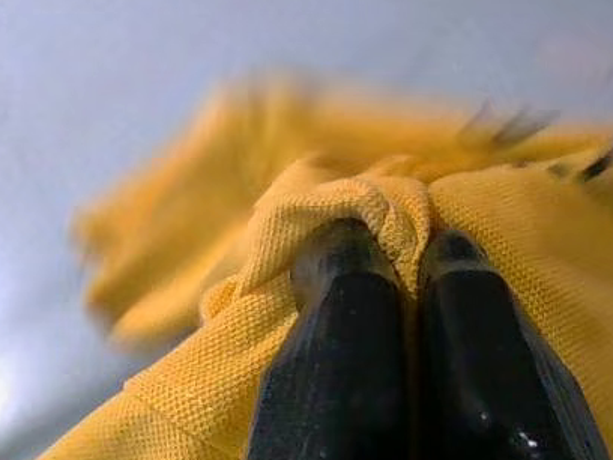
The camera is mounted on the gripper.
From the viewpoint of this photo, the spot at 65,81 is 0.329 m away.
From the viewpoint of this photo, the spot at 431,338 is 0.069 m away.
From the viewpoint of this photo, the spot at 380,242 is 0.091 m away.
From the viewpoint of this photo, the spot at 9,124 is 0.305 m away.
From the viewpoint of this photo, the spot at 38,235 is 0.253 m away.
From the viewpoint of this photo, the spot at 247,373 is 0.097 m away.
